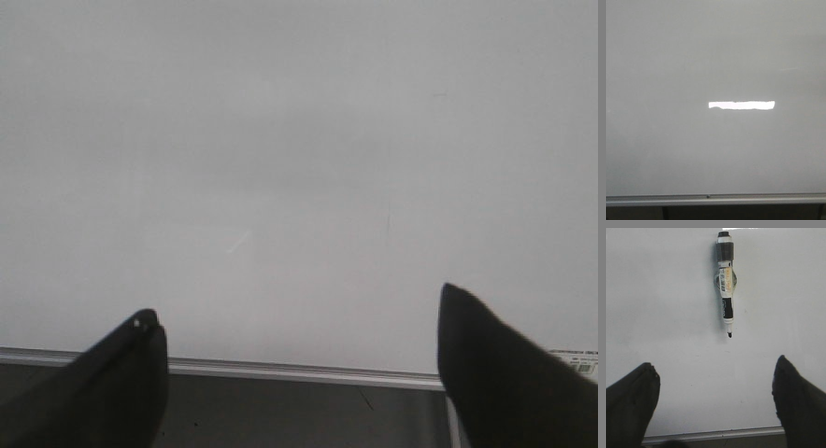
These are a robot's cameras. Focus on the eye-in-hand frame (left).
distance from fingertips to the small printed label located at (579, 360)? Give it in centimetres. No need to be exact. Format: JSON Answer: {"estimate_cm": 39}
